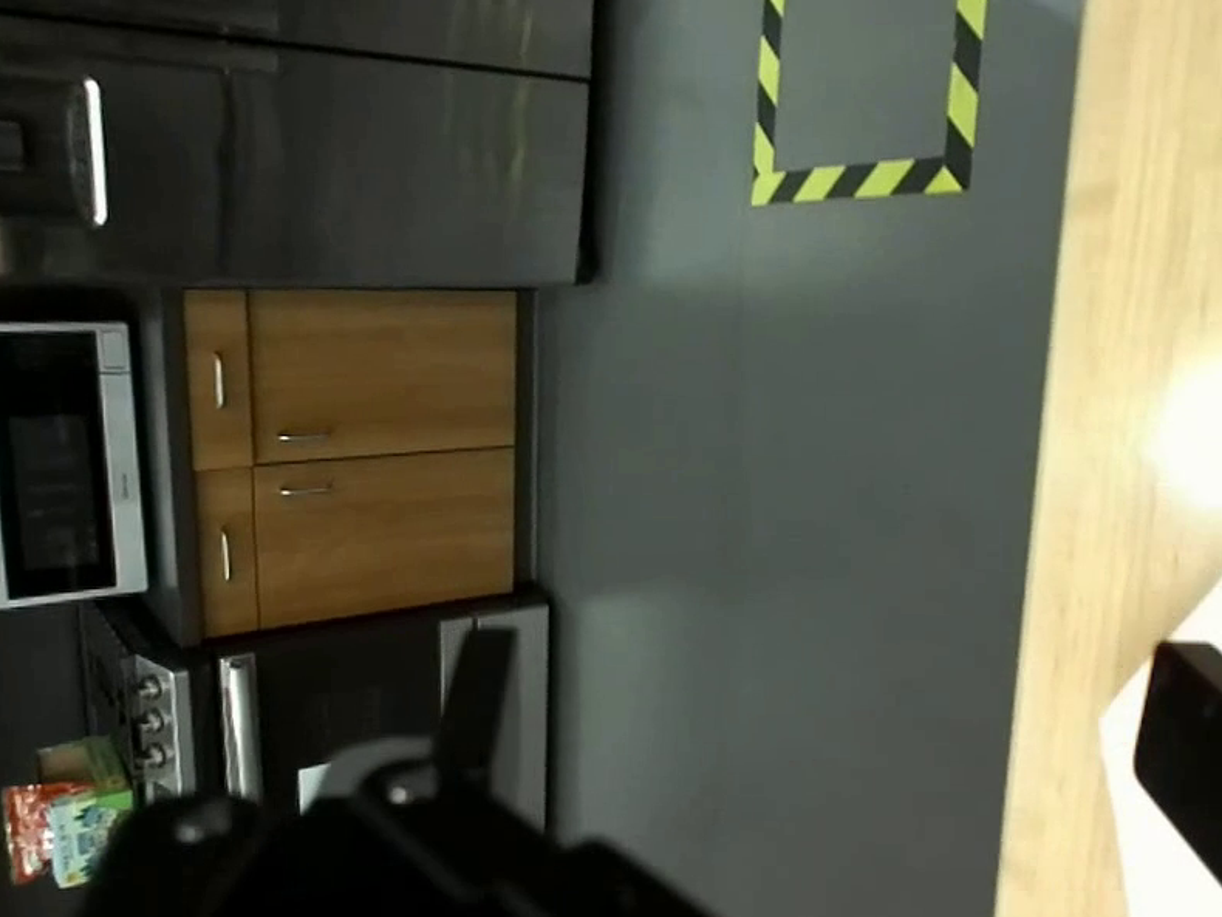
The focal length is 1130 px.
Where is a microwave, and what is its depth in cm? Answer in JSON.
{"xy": [40, 373], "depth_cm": 219.0}
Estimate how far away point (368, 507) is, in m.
2.422
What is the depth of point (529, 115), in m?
2.170
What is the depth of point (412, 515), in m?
2.485
